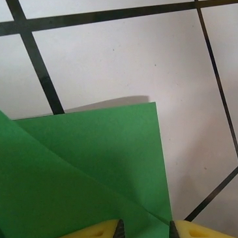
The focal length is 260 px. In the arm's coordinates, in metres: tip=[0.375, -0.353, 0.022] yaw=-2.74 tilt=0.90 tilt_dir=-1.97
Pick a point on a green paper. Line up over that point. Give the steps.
Green paper: pixel (66, 176)
Going straight down, the gripper lands at: (128, 226)
Error right in the picture ~ -0.027 m
Error up in the picture ~ 0.021 m
Picture right, in the arm's axes = (cos(yaw), sin(yaw)) = (cos(-2.74), sin(-2.74)) = (-0.920, -0.391)
Picture up, in the arm's axes = (-sin(yaw), cos(yaw)) = (0.391, -0.920)
Move = error right * picture right + error up * picture up = -0.027 * (-0.920, -0.391) + 0.021 * (0.391, -0.920) = (0.033, -0.009) m
Goal = tip + move = (0.375, -0.353) + (0.033, -0.009) = (0.408, -0.362) m
Distance to move = sqrt(0.033**2 + (-0.009)**2) = 0.034 m
Lined up before moving (within 0.02 m)? 0.034 >= 0.02, so no
